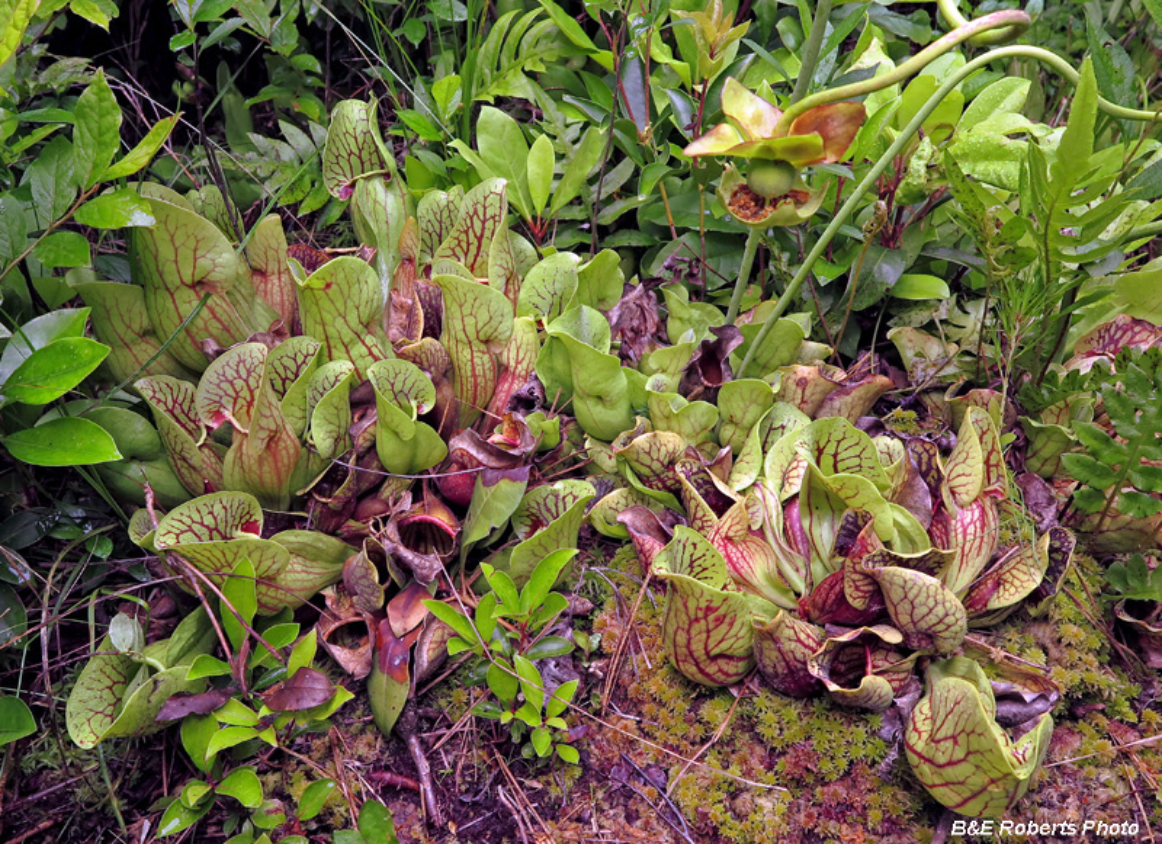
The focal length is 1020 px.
Point column 924, row 233 lies at roughly 55.9 centimeters from the camera.
Point column 124, row 339 lies at roughly 50.5 centimeters from the camera.
The purple pitcher plant rosette near column 857, row 581 lies at roughly 44.1 centimeters from the camera.
Point column 679, row 606 lies at roughly 43.4 centimeters from the camera.
The pitcher plant flower lies at roughly 40.4 centimeters from the camera.
Point column 1113, row 542 lies at roughly 49.3 centimeters from the camera.
Taking depth into account, point column 679, row 606 and the pitcher plant flower near column 774, row 154 are 18.9 centimeters apart.
